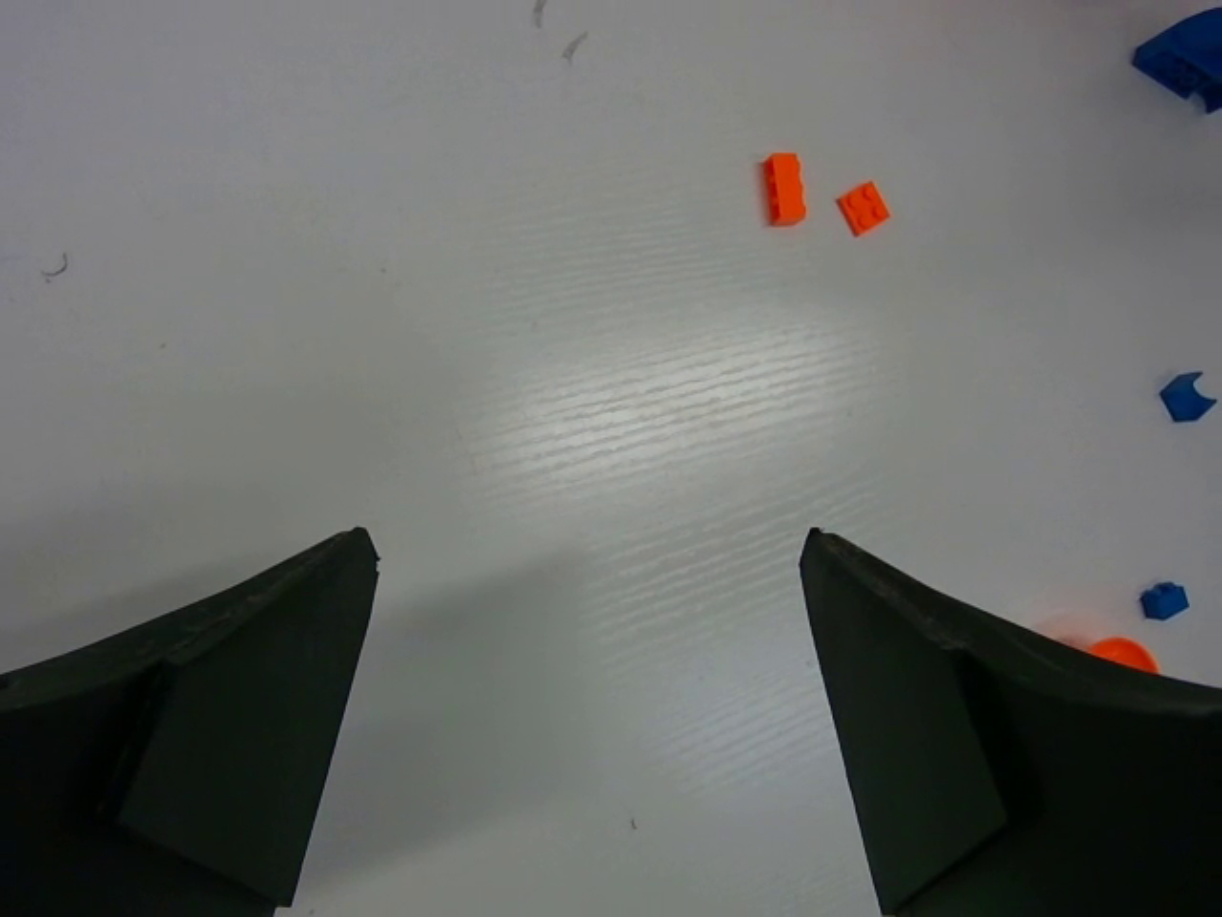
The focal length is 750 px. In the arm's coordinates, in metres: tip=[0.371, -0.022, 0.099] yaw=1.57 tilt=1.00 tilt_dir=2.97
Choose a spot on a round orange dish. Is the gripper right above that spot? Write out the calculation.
Round orange dish: pixel (1135, 650)
Spot straight below the gripper: (521, 548)
Gap right in the picture ≈ 0.238 m
Gap up in the picture ≈ -0.043 m
Picture right, in the arm's axes = (cos(yaw), sin(yaw)) = (cos(1.57), sin(1.57)) = (0.001, 1.000)
Picture up, in the arm's axes = (-sin(yaw), cos(yaw)) = (-1.000, 0.001)
Move = gap right × picture right + gap up × picture up = 0.238 × (0.001, 1.000) + (-0.043) × (-1.000, 0.001) = (0.043, 0.238) m
New position = tip + move = (0.371, -0.022) + (0.043, 0.238) = (0.414, 0.216) m
Distance to move = √(0.043² + 0.238²) = 0.242 m
Lined up (within 0.02 m)? 0.242 ≥ 0.02, so no
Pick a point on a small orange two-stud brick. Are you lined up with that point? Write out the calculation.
Small orange two-stud brick: pixel (783, 167)
Spot straight below the gripper: (521, 548)
Gap right in the picture ≈ 0.092 m
Gap up in the picture ≈ 0.134 m
Picture right, in the arm's axes = (cos(yaw), sin(yaw)) = (cos(1.57), sin(1.57)) = (0.001, 1.000)
Picture up, in the arm's axes = (-sin(yaw), cos(yaw)) = (-1.000, 0.001)
Move = gap right × picture right + gap up × picture up = 0.092 × (0.001, 1.000) + 0.134 × (-1.000, 0.001) = (-0.134, 0.092) m
New position = tip + move = (0.371, -0.022) + (-0.134, 0.092) = (0.237, 0.070) m
Distance to move = √((-0.134)² + 0.092²) = 0.163 m
Lined up (within 0.02 m)? 0.163 ≥ 0.02, so no
